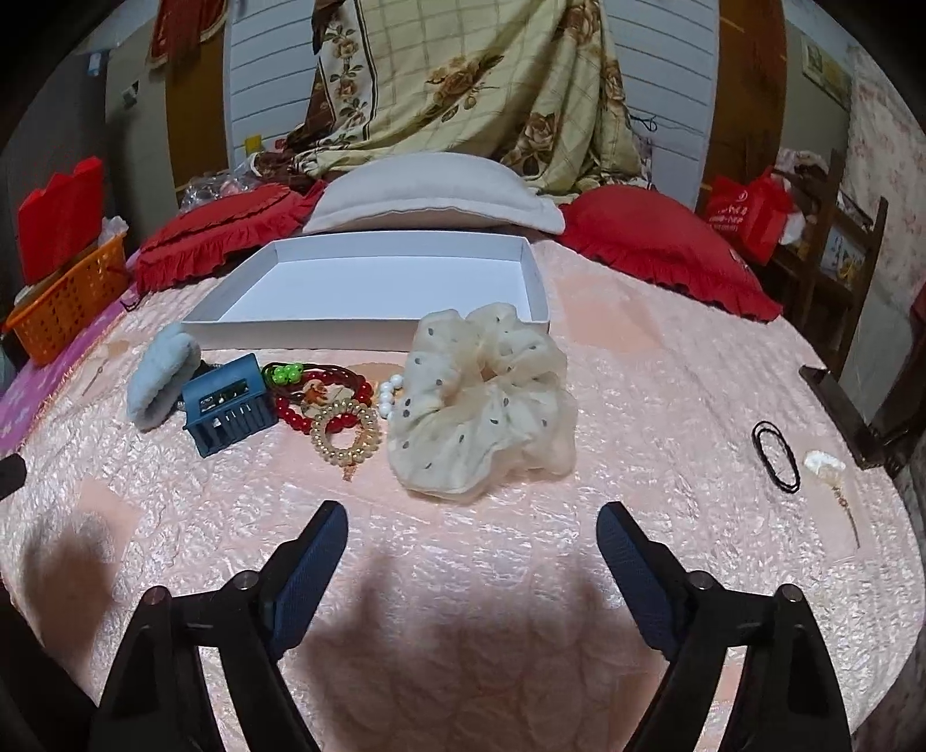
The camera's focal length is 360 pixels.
Am I right that the cream scrunchie at x=484, y=408 is wider than 5.5 inches?
No
Which one is more distant from the lens: the white box or the cream scrunchie at x=484, y=408?
The white box
